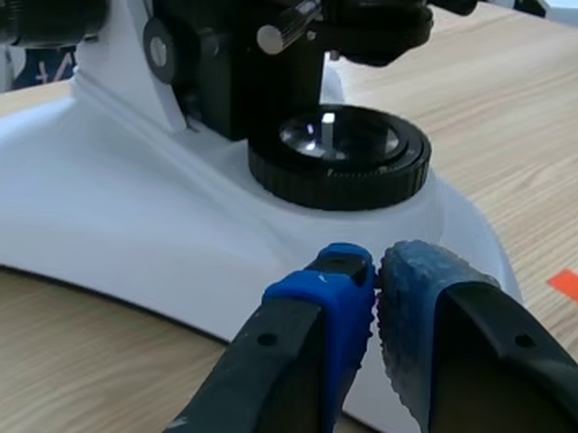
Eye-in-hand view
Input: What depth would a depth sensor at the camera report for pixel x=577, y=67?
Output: roughly 582 mm
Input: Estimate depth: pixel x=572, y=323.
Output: roughly 276 mm
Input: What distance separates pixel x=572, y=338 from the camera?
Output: roughly 267 mm
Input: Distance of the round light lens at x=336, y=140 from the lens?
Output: roughly 225 mm
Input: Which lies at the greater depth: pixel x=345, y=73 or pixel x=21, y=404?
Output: pixel x=345, y=73
